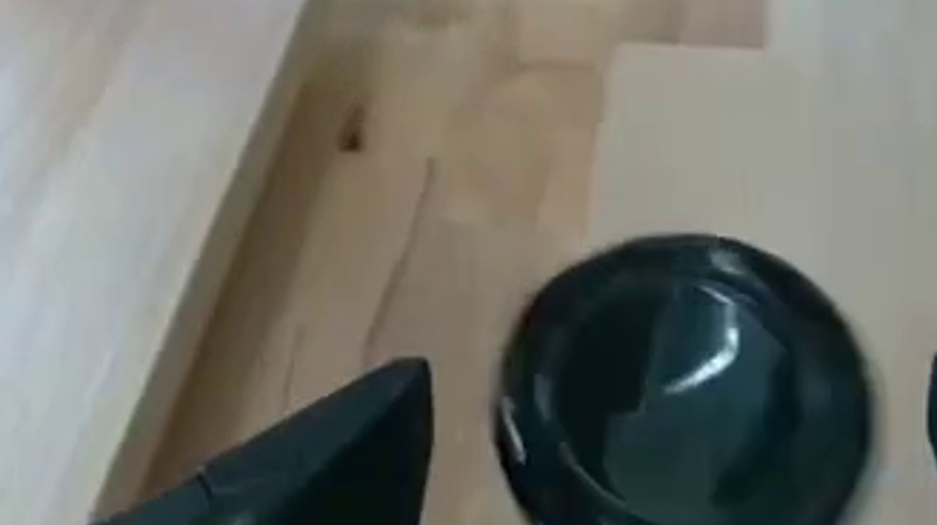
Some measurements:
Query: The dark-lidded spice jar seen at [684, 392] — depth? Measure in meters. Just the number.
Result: 0.104
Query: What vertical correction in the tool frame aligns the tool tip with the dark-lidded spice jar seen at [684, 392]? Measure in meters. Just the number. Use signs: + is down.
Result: -0.003
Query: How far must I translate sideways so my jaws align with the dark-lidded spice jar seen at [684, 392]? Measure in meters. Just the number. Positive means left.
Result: -0.001
